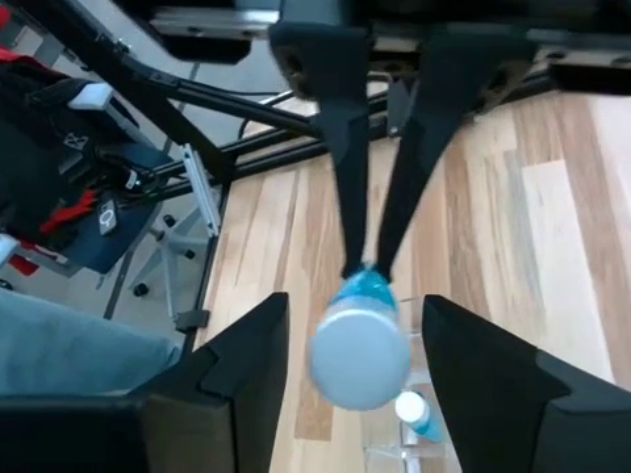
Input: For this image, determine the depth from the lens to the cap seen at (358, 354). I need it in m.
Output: 0.087 metres
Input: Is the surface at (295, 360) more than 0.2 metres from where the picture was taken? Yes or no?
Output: yes
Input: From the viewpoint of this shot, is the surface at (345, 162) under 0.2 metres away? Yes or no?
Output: yes
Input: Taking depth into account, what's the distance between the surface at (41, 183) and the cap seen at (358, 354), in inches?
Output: 69.9 inches
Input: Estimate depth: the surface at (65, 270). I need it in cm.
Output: 158.6 centimetres
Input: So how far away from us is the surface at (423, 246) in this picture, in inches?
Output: 19.7 inches
